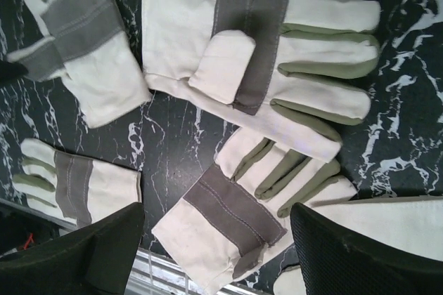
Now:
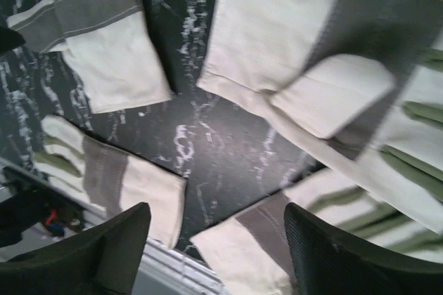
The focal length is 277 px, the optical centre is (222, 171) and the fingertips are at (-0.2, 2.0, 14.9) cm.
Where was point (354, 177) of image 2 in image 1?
[257, 129]
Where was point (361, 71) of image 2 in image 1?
[234, 40]
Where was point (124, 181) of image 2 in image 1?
[90, 184]
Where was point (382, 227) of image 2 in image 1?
[294, 173]
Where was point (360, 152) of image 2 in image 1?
[258, 108]
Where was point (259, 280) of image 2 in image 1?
[215, 259]
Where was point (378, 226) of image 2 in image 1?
[291, 173]
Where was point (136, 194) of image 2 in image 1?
[101, 194]
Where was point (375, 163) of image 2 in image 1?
[270, 114]
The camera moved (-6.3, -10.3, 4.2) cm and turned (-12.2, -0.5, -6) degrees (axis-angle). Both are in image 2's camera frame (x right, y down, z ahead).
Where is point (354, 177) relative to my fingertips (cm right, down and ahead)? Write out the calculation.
Match in image 1: (257, 129)
Lens distortion: small
Corrected for the turn = (257, 129) rotated by (12.2, 0.5, 6) degrees = (269, 70)
Parallax in y = 70 - 177 = -107 px
Pixels from centre = 70 - 171 = -101 px
Depth = (focal length × move down - pixels from centre × move ahead) / parallax = (277 × (-10.3) - (-101) × 4.2) / (-107) = (-2853.1 - (-424.2)) / (-107) = -2428.9 / (-107) = 22.7 cm
Right of the camera ≈ 11.0 cm
Down from the camera ≈ 0.5 cm
Offset = (right, down, depth) - fingertips = (11.0, 0.5, 22.7) - (-0.2, 2.0, 14.9) = (11.2, -1.5, 7.8) cm
Between the fingers? no
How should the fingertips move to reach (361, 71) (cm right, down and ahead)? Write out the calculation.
Match in image 1: (234, 40)
Lens distortion: small
Corrected for the turn = (234, 40) rotated by (12.2, 0.5, 6) degrees = (257, -39)
Parallax in y = -39 - 71 = -110 px
Pixels from centre = -39 - 171 = -210 px
Depth = (focal length × move down - pixels from centre × move ahead) / parallax = (277 × (-10.3) - (-210) × 4.2) / (-110) = (-2853.1 - (-882)) / (-110) = -1971.1 / (-110) = 17.9 cm
Right of the camera ≈ 9.2 cm
Down from the camera ≈ -6.6 cm
Offset = (right, down, depth) - fingertips = (9.2, -6.6, 17.9) - (-0.2, 2.0, 14.9) = (9.4, -8.6, 3.0) cm
Between the fingers? no
